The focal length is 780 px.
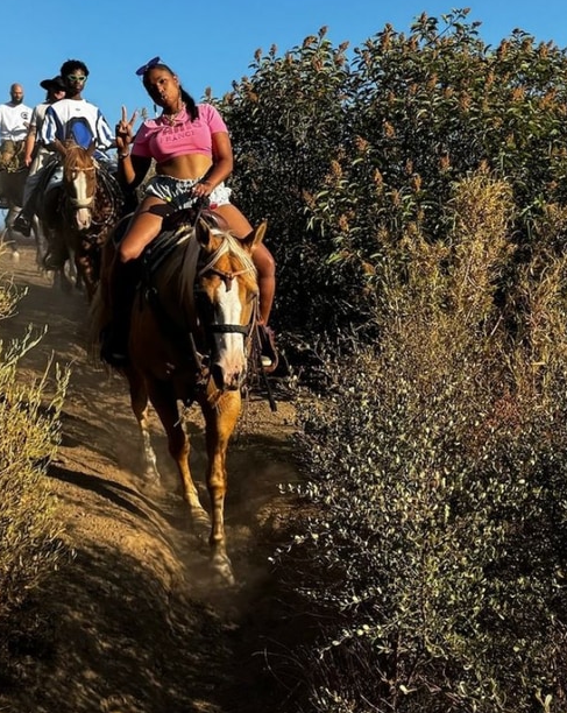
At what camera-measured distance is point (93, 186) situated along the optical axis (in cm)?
952

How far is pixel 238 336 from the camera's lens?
5258mm

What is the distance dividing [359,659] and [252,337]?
2.77m

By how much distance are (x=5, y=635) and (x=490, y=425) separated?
3.03 m

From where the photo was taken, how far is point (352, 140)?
29.3 feet

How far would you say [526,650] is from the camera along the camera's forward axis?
131 inches

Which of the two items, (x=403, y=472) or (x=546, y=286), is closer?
(x=403, y=472)

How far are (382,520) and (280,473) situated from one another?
3.78m

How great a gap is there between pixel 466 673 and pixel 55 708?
2.20 metres

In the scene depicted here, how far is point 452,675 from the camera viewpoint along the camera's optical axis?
3698 mm

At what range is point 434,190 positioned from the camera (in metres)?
8.47

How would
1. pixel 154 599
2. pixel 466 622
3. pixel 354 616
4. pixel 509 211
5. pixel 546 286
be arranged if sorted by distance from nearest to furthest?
1. pixel 466 622
2. pixel 354 616
3. pixel 154 599
4. pixel 546 286
5. pixel 509 211

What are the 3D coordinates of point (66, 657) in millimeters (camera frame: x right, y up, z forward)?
(-1215, -1669, 4592)

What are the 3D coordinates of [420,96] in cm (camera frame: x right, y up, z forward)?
(155, 293, 853)

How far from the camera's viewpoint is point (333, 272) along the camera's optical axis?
334 inches

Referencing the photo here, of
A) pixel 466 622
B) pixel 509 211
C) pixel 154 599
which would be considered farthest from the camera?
pixel 509 211

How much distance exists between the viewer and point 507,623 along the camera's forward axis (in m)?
3.73

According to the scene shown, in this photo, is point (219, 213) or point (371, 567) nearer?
point (371, 567)

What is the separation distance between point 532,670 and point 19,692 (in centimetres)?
258

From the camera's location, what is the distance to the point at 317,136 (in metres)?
9.32

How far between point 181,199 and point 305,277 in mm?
2729

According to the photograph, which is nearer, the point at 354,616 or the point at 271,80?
the point at 354,616

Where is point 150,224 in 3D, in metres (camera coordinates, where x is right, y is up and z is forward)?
(-1.16, 1.16, 6.73)
